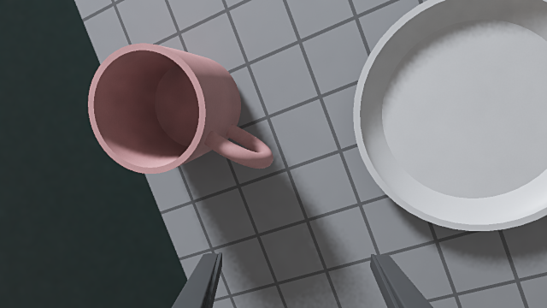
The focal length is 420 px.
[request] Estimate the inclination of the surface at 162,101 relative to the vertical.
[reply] 90 degrees.
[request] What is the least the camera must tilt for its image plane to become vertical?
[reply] 74 degrees.
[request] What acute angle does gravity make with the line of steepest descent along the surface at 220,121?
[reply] 2 degrees.
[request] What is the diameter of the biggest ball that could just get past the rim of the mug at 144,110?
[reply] 6.9 cm.
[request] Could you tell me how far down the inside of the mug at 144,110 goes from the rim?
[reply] 7.0 cm.
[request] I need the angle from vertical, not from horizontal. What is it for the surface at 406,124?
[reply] 90 degrees.
